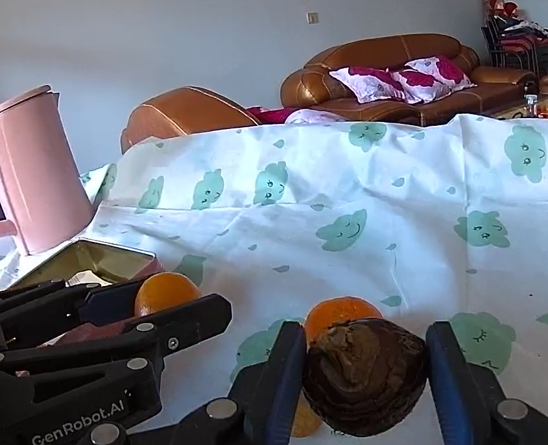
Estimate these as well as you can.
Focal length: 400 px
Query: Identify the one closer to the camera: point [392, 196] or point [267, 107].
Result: It's point [392, 196].
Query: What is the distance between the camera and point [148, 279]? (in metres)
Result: Around 0.19 meters.
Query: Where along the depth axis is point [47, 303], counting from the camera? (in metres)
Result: It's 0.17 meters away.
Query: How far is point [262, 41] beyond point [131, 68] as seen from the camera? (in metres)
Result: It's 0.37 meters farther away.
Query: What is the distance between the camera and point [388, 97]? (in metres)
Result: I'd say 2.39 meters.
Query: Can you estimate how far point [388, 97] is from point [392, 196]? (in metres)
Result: Looks like 2.24 meters.
